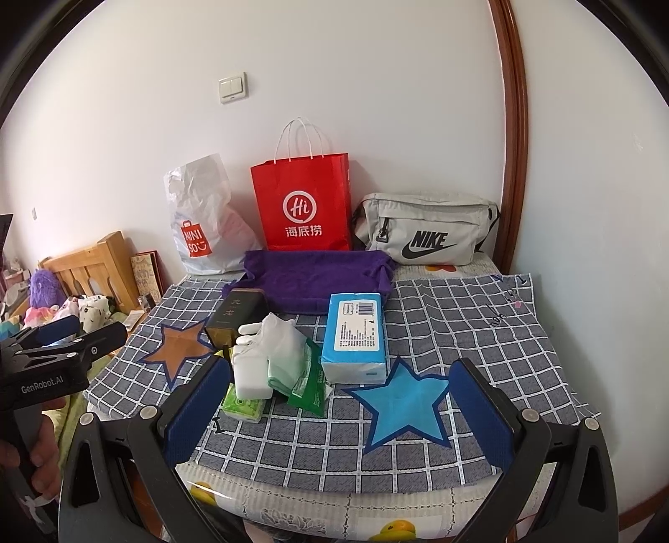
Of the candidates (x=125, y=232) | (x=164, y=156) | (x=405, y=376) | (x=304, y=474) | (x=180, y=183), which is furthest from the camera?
(x=125, y=232)

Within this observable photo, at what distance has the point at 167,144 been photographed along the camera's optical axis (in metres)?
0.623

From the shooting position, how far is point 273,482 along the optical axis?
235 mm

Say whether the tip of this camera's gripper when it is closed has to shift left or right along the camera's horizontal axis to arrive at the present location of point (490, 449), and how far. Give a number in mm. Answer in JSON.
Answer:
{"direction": "right", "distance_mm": 51}

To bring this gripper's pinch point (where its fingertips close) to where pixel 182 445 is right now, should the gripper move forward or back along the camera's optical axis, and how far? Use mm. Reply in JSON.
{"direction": "back", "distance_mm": 68}

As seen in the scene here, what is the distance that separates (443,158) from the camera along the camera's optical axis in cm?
62.5

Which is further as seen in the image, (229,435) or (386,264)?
(386,264)

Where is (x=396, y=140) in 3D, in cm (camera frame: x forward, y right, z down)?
(61.2, 15.3, -39.2)

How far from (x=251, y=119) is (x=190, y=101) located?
0.241 meters

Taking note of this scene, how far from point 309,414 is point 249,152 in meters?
0.687

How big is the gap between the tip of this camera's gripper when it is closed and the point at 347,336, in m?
0.250

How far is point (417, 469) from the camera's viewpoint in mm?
244

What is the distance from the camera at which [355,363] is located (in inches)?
13.31

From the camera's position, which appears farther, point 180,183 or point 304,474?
point 180,183

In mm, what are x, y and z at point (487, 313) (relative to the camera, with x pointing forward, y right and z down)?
(467, 305, 60)

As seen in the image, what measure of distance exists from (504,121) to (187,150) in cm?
98.2

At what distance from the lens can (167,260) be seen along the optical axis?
0.871 metres

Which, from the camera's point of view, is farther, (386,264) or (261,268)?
(261,268)

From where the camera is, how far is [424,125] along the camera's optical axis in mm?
580

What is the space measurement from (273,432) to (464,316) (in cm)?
40.2

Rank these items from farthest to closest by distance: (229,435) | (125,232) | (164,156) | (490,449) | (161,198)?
(125,232) > (161,198) > (164,156) > (229,435) > (490,449)

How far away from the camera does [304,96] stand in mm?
558

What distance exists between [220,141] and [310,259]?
18.20 inches

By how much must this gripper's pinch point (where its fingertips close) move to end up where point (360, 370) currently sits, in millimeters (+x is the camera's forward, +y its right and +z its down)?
(218, 28, 85)

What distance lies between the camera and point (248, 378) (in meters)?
0.313

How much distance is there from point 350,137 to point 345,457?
705 millimetres

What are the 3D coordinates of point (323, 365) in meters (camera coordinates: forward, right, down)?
(0.345, -0.022, 0.113)
